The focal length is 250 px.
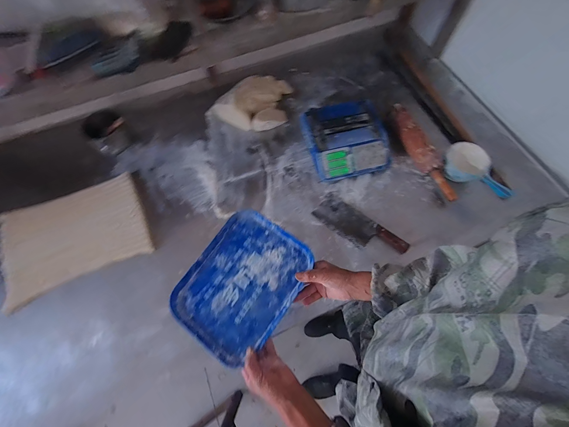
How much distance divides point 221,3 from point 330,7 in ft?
1.067

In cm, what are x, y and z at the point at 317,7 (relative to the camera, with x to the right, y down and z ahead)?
(9.4, -58.8, 71.1)

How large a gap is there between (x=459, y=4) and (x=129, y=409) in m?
2.288

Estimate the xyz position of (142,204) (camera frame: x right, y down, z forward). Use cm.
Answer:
(-49.2, -3.3, 86.3)

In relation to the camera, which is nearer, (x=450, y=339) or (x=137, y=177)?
(x=450, y=339)

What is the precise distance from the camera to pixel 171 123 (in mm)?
1007

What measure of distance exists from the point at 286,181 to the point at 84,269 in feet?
2.324

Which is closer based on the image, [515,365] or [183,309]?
[515,365]

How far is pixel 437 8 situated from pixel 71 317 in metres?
1.544

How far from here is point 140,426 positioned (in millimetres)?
1321

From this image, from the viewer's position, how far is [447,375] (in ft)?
0.791

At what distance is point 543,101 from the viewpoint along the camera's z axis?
0.622m

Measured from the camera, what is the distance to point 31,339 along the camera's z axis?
28.37 inches

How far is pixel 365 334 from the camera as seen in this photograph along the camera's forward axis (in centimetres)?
56.1

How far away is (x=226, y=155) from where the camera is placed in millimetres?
940

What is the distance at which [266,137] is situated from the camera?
955 millimetres

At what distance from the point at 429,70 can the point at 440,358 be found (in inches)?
44.62

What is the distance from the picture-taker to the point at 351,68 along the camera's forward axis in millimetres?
1040

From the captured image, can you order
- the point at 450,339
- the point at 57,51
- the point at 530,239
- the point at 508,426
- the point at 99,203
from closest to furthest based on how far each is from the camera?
the point at 508,426
the point at 530,239
the point at 450,339
the point at 57,51
the point at 99,203

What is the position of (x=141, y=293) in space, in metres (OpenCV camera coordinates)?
(-0.460, 0.255, 0.795)

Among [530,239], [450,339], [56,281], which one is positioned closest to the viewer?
[530,239]

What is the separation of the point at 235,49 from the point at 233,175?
0.390 meters

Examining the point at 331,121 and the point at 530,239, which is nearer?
the point at 530,239
